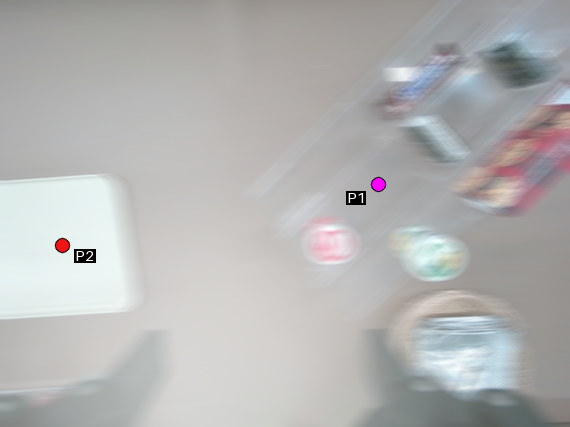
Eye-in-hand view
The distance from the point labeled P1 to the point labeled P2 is 22.2 inches.
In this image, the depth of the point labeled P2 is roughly 24.8 inches.
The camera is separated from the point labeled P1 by 23.6 inches.
